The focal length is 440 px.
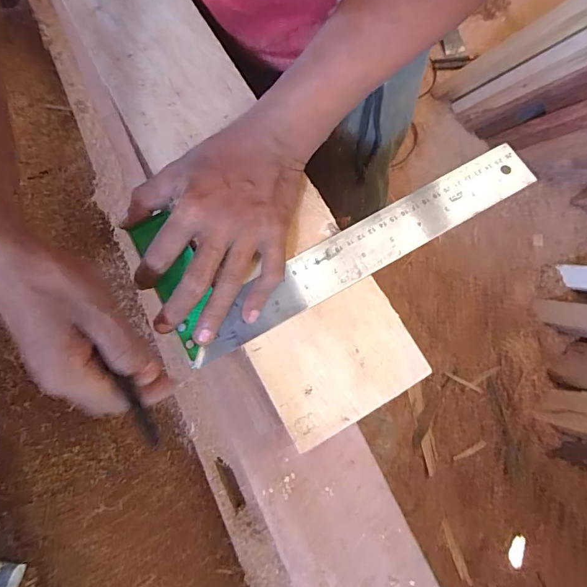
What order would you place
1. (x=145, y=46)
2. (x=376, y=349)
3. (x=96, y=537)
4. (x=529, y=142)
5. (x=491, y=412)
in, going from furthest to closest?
(x=529, y=142)
(x=491, y=412)
(x=96, y=537)
(x=145, y=46)
(x=376, y=349)

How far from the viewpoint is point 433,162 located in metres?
1.408

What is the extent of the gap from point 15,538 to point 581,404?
1.126 meters

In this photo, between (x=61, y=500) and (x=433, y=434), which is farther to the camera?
(x=433, y=434)

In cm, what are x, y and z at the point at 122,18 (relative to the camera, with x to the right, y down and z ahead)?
(-16.4, -26.3, 39.9)

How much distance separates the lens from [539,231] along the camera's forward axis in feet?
4.181

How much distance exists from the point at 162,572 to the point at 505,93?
4.378 ft

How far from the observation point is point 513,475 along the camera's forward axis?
1063 millimetres

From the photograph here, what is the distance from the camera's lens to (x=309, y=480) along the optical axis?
0.455 metres

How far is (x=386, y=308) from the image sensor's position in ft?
1.074

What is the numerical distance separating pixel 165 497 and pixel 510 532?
0.786 metres

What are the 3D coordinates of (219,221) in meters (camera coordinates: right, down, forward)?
(-0.050, -0.049, 0.289)

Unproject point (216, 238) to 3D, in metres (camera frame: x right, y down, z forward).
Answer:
(-0.052, -0.037, 0.289)

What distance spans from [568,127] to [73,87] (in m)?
1.131

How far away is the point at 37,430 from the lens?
0.719 metres

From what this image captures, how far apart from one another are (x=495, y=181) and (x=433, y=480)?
932 mm

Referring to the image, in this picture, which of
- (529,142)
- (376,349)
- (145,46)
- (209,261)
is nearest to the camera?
(209,261)

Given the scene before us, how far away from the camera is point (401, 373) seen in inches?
12.45

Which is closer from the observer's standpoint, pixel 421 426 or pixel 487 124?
pixel 421 426

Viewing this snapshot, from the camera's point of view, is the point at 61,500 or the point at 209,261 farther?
the point at 61,500

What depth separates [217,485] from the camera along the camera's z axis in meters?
0.533

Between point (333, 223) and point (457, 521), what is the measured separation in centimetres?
98.9

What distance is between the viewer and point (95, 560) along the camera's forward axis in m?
0.709
